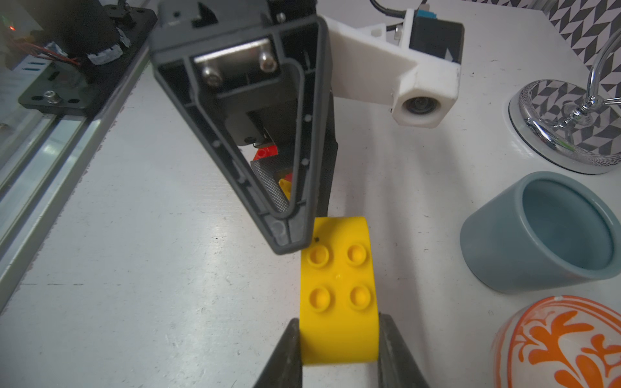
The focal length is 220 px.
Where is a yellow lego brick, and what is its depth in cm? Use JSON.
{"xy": [339, 317], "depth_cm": 8.4}
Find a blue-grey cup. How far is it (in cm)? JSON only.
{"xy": [533, 256], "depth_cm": 14.4}
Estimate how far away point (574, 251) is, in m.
0.158
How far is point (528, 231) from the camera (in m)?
0.144
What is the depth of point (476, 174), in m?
0.259
